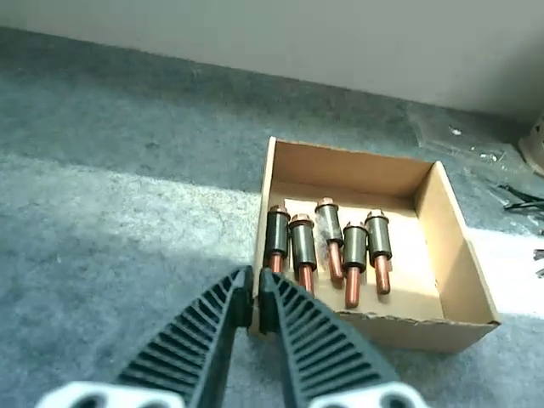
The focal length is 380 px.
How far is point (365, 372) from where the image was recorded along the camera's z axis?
0.08 metres

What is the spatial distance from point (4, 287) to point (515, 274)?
39.1 cm

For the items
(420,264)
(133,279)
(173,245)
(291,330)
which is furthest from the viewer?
(420,264)

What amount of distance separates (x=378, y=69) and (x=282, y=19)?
13.3cm

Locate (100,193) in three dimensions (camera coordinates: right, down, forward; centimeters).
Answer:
(-15.0, -0.9, 31.9)

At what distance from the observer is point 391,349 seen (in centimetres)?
26.5

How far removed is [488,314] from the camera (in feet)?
0.80

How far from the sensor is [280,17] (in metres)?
0.45

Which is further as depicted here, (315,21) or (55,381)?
(315,21)

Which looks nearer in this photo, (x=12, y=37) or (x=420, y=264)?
(x=420, y=264)

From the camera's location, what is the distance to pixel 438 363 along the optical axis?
0.866 feet

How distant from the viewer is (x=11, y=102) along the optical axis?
0.38 m

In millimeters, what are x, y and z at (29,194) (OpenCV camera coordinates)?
(-202, -8, 307)

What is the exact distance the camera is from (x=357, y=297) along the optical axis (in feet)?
0.91

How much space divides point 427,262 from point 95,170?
0.29m

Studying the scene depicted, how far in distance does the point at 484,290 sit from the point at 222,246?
18.8cm

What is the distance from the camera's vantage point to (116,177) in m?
0.33

